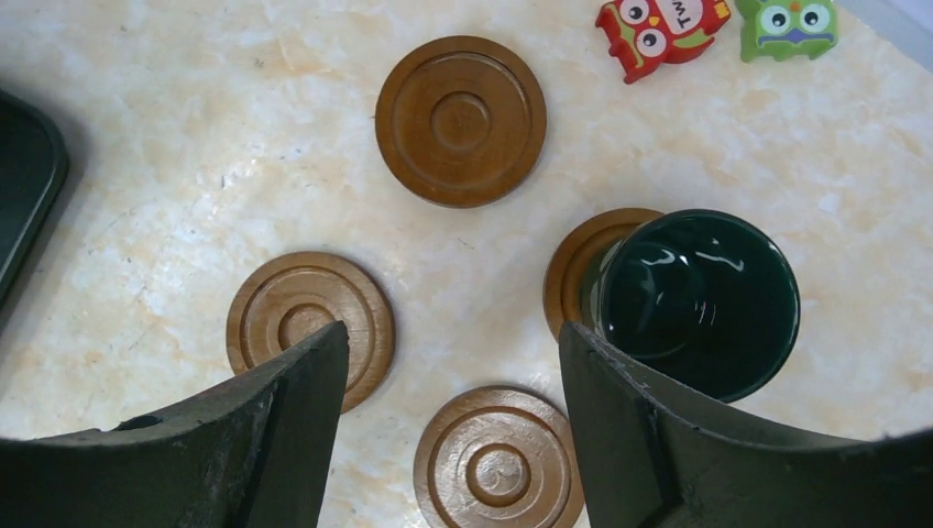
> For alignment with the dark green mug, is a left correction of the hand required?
Nope.
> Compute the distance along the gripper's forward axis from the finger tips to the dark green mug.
Approx. 0.098 meters.
